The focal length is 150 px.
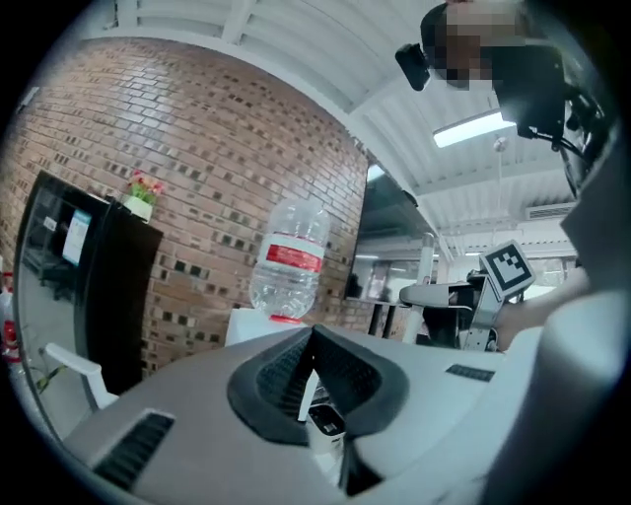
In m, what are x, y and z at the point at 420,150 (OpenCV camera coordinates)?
(1.497, -1.399, 1.638)

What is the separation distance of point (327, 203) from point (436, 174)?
7.431ft

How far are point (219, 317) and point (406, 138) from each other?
2669 mm

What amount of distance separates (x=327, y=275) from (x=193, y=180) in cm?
98.0

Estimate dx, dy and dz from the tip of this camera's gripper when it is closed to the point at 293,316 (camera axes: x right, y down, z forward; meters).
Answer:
(-0.082, 0.176, 0.366)

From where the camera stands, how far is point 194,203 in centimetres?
59.5

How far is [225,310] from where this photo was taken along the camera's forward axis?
655 millimetres

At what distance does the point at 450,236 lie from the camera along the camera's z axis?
3.016 metres

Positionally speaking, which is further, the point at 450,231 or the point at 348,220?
the point at 450,231

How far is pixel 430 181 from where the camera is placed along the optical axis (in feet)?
6.936

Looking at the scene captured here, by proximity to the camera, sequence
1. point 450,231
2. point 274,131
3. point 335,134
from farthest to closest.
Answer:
point 450,231 → point 335,134 → point 274,131

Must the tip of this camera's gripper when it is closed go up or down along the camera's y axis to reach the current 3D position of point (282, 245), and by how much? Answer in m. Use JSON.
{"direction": "up", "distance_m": 0.064}

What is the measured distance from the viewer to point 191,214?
58.8 cm

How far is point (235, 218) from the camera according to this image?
0.710 m

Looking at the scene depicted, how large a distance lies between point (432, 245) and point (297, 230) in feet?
1.280

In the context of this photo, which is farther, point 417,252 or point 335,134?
point 335,134

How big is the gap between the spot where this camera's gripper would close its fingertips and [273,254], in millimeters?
400

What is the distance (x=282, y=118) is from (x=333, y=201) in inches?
28.88

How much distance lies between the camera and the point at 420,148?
5.286 feet

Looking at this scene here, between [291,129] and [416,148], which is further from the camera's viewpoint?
[416,148]

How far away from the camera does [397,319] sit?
165.1 cm

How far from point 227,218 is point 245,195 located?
0.529 ft

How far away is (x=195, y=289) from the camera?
1.918ft

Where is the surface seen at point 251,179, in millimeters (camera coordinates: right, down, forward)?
(-357, -391, 760)

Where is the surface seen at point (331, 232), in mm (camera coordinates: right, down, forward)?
(119, -118, 1074)

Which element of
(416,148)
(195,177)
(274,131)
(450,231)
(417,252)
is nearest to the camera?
(195,177)

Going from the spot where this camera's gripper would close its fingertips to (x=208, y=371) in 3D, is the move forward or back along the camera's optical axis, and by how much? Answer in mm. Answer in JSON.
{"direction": "back", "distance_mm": 62}
